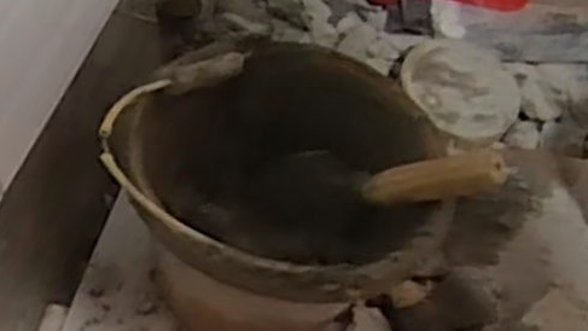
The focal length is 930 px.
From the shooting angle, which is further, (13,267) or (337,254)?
(337,254)

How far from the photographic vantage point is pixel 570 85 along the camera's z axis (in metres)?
1.25

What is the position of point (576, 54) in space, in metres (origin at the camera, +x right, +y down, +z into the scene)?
(0.386, -0.152, 1.277)

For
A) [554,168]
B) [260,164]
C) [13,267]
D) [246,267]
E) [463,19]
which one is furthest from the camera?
[463,19]

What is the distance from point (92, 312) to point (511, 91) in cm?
61.9

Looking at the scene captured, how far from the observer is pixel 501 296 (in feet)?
3.38

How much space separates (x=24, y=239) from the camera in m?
0.82

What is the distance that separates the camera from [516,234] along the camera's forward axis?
3.559ft

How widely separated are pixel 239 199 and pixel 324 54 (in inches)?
6.43

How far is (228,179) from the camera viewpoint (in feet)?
2.95

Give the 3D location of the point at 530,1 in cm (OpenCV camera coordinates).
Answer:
(34.3, -23.8, 134.7)

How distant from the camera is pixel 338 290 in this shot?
72.3 centimetres

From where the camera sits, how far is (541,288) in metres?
1.05

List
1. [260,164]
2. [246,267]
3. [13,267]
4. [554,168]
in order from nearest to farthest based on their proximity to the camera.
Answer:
[246,267]
[13,267]
[260,164]
[554,168]

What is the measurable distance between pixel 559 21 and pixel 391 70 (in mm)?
258

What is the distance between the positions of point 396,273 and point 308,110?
0.20m

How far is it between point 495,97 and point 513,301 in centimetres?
29.1

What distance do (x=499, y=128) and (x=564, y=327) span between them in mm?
289

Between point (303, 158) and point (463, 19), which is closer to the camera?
point (303, 158)

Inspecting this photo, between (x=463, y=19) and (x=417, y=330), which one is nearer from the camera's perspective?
(x=417, y=330)

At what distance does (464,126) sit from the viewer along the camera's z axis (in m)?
1.17

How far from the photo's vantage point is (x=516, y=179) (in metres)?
1.12

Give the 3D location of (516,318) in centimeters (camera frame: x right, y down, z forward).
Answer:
(23.4, 16.0, 100.9)
